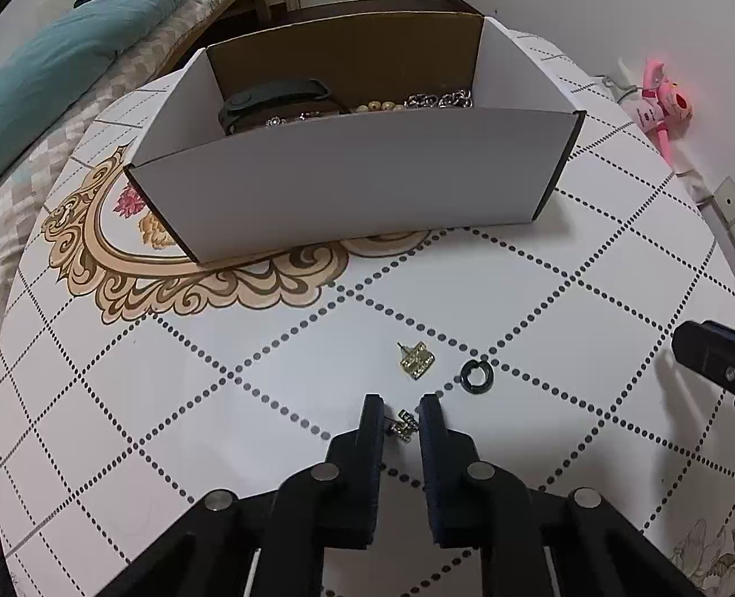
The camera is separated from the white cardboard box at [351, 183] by 131 mm.
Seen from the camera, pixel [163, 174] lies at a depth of 109 mm.
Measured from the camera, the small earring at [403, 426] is 125 mm away.
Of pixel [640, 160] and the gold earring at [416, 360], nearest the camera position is the gold earring at [416, 360].
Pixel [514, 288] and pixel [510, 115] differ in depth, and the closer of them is pixel [510, 115].
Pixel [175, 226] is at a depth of 137 mm.
